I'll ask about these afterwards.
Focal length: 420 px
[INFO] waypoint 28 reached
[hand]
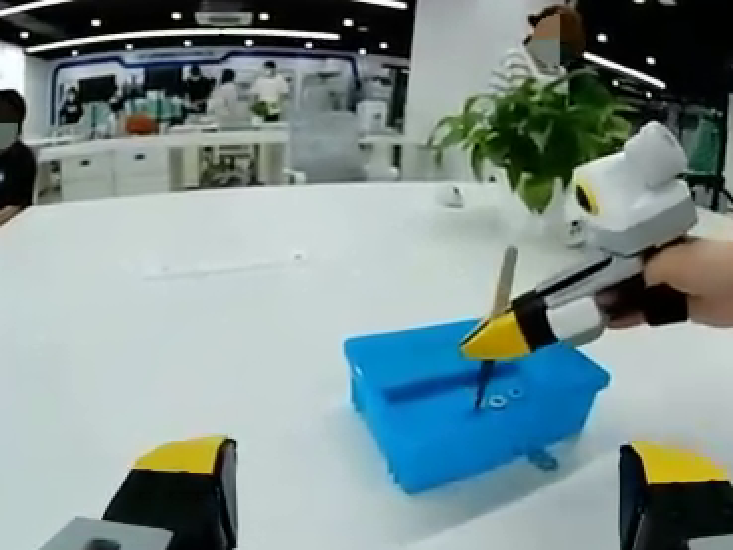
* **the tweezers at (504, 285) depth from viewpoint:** 0.3m.
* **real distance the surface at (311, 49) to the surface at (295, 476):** 5.5m.
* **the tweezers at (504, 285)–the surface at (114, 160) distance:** 2.6m.
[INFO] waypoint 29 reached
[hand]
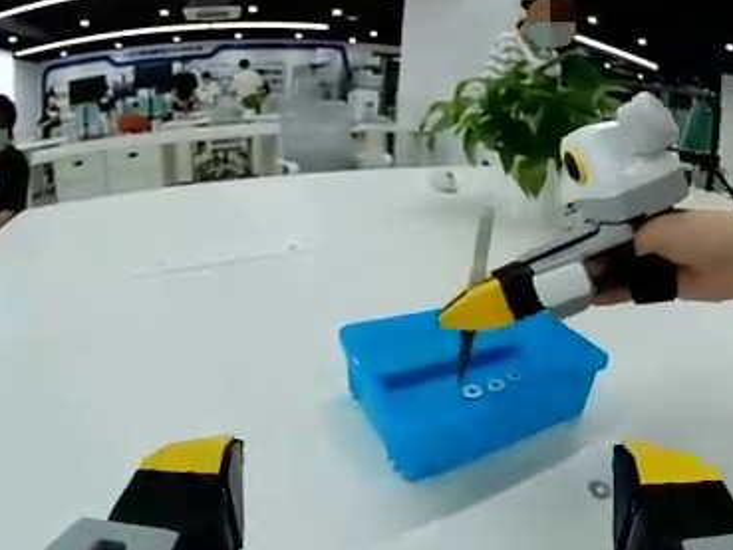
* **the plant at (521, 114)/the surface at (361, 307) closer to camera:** The surface at (361, 307).
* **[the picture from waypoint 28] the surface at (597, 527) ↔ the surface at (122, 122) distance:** 5.6m.
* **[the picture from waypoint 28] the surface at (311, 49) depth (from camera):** 4.8m.
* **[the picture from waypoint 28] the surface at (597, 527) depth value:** 0.2m.
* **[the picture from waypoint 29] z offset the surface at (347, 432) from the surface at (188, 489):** 0.2m.
